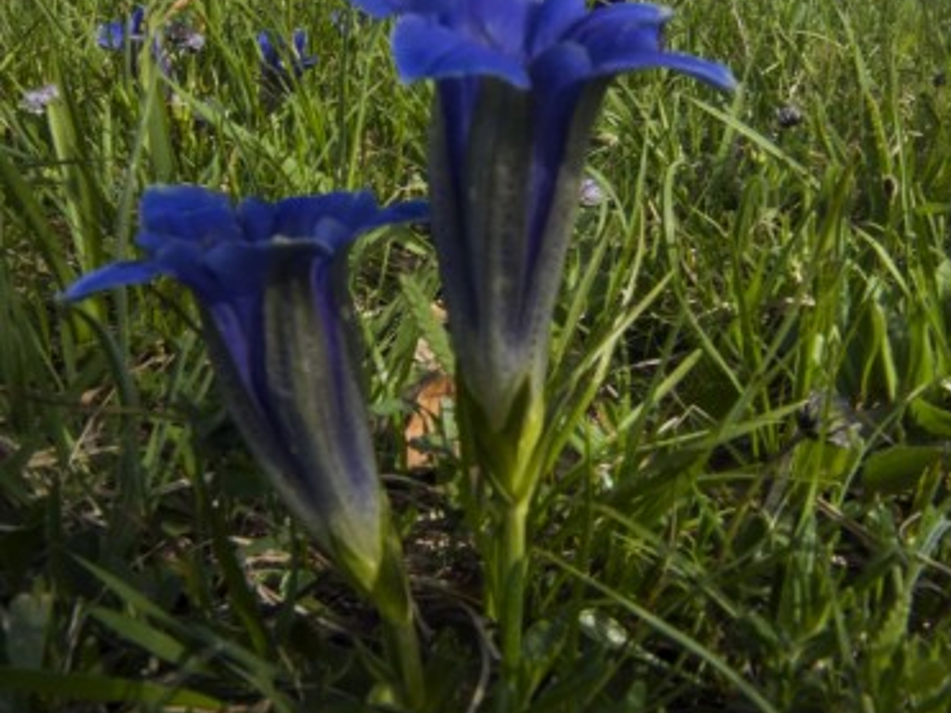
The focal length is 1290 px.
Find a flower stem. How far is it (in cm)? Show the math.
Position in the image: (511, 586)
Endpoints: (511, 688), (513, 501)
Span in the image = √((513 − 511)² + (688 − 501)²) = 187 px
Physical span ≈ 2.2 cm
Distance = focal length × physical span / span in the image = 1290 × 2.2 / 187 = 15.2 cm
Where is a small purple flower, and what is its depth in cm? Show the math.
Position in the image: (280, 344)
Endpoints: (214, 191), (378, 596)
Span in the image = √((378 − 214)² + (596 − 191)²) = 437 px
Physical span ≈ 5.0 cm
Distance = focal length × physical span / span in the image = 1290 × 5.0 / 437 = 14.8 cm
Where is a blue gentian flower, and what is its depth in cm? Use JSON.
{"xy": [508, 167], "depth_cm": 14.6}
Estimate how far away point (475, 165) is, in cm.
14.6
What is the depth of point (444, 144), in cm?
14.7
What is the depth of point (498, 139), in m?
0.146
